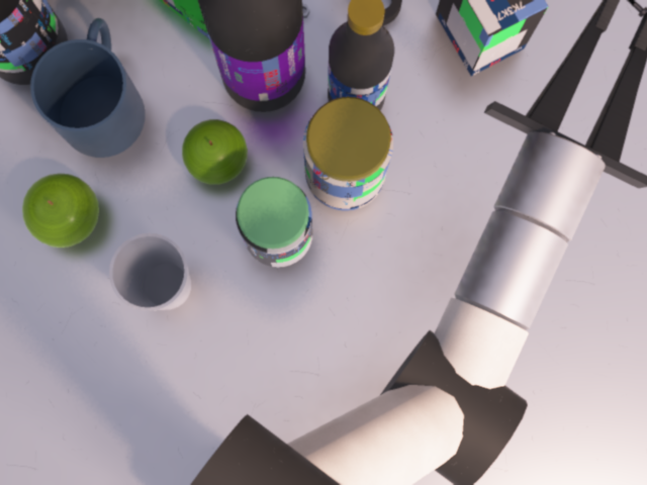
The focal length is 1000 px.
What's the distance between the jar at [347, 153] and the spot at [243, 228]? around 11.5 cm
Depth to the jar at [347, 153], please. around 88.8 cm
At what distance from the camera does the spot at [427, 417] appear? around 61.3 cm
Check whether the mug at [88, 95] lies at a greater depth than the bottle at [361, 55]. yes
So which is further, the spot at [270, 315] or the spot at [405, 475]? the spot at [270, 315]
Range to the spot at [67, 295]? around 100.9 cm
